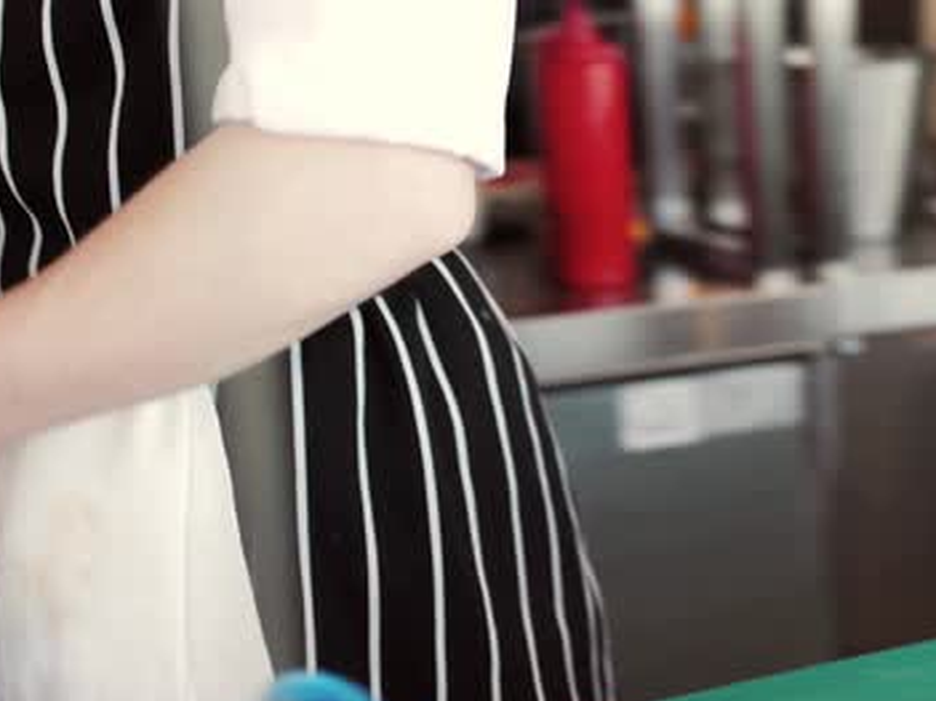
What's the z-distance of the white label on refrigerator located at (753, 401) from the camera? (Unit: metres)
Answer:
3.55 metres
Estimate the distance from the camera to the white cloth towel. (Unit: metres)
Answer:
2.36 metres
Can you tell how far the point at (254, 166) is from the camera? (Unit: metres)
Answer:
2.23 metres
what depth is the point at (486, 571) at
(Unit: metres)
Answer:
2.49 metres
Is the point at (105, 334) less than 4 metres out from the lens?
Answer:
Yep
Distance of the point at (380, 27) from the lens? (Unit: metres)
Answer:
2.24 metres
Report the point-to-point distance between the white label on refrigerator located at (753, 401) and the white cloth towel located at (124, 622). (Unit: metres)
Answer:
1.31 metres
So how far is the point at (254, 166) from the point at (380, 27)? (Unit: metres)
Answer:
0.13 metres
